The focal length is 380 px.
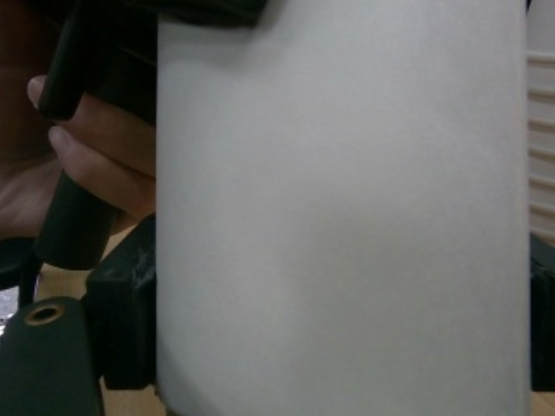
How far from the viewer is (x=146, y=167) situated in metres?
0.131

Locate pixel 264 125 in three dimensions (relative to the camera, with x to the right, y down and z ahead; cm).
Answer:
(-0.2, -1.2, 5.7)

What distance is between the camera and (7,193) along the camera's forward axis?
0.158 meters

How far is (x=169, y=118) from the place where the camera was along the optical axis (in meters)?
0.068

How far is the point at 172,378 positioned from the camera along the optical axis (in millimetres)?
62

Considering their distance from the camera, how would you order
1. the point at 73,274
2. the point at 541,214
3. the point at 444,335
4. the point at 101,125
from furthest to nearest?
the point at 73,274, the point at 541,214, the point at 101,125, the point at 444,335

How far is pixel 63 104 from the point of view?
0.098 metres

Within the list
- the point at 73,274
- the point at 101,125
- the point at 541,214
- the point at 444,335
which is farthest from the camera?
the point at 73,274

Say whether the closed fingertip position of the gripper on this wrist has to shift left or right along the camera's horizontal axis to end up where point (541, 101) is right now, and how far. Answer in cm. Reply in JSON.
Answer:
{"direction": "right", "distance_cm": 12.1}

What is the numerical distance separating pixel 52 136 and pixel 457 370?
140 mm

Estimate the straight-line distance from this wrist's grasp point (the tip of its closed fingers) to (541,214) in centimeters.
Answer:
15.7

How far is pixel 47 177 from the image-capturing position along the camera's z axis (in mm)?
156

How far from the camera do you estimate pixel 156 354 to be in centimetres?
6.8

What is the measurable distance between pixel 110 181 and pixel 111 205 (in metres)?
0.013

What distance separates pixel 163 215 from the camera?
67 mm

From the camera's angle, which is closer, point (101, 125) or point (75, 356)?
point (75, 356)

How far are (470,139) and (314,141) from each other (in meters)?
0.023

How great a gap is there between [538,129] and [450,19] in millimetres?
173

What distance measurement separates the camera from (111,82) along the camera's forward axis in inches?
4.88

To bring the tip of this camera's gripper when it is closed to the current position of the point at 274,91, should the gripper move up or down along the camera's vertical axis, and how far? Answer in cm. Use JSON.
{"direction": "up", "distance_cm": 2.4}

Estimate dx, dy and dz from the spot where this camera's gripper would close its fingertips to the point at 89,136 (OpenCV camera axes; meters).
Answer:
(-0.074, -0.030, 0.013)

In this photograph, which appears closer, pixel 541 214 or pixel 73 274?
pixel 541 214

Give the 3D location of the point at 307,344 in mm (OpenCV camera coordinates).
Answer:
(4, 20, 54)

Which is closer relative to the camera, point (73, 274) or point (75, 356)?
point (75, 356)

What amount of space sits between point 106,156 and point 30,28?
47 mm

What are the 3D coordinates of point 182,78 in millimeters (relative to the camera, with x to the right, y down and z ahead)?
(-16, -22, 66)
